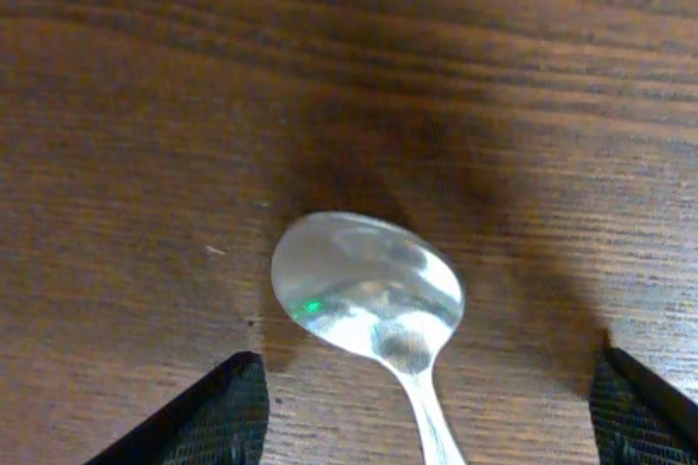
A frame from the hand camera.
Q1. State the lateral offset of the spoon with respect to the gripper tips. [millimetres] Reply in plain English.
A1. 10 mm left, more or less.

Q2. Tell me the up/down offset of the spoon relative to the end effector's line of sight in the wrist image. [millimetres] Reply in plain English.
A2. About 18 mm up.

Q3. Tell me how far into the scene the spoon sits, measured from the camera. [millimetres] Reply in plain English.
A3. It's about 89 mm away.

